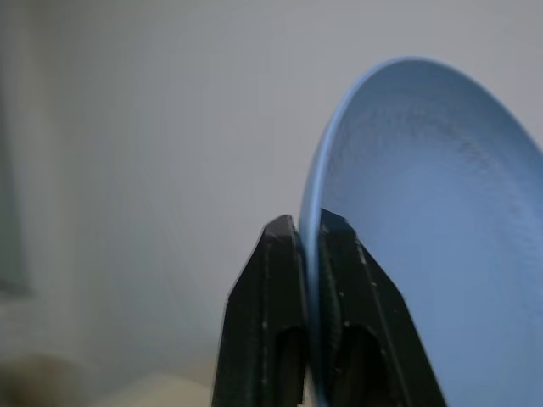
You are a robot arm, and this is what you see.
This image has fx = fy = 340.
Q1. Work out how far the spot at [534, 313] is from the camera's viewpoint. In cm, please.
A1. 16.5

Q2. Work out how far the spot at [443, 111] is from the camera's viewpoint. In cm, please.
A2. 16.3

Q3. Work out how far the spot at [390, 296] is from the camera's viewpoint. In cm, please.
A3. 6.5

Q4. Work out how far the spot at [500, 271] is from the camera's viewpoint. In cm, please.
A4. 16.8

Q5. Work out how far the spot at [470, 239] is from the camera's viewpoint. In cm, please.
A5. 16.3

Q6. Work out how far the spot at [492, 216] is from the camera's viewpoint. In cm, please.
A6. 17.6

